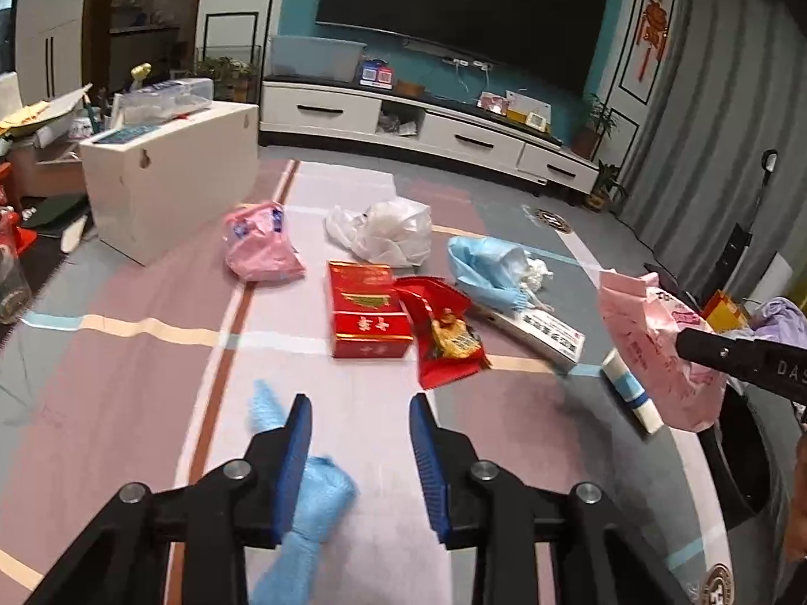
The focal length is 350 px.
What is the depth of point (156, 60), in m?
2.17
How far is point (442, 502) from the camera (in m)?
0.07
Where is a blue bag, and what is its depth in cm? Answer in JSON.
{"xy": [488, 267], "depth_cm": 28.6}
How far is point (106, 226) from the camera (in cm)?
28.2
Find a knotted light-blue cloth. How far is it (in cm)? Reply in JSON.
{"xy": [324, 492], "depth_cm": 16.5}
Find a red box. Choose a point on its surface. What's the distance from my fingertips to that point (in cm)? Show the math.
Where the fingertips would meet: at (359, 408), depth ~ 13.1 cm
Red box: at (366, 314), depth ~ 26.2 cm
Ahead = object depth - fingertip depth = 26.2 - 13.1 = 13.1 cm
Right of the fingertips ~ 0.6 cm
Down from the fingertips ~ -3.6 cm
Distance = sqrt(ahead**2 + right**2 + down**2) = sqrt(13.1**2 + 0.6**2 + (-3.6)**2) = 13.6 cm
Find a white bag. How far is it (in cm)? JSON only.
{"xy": [389, 228], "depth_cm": 31.2}
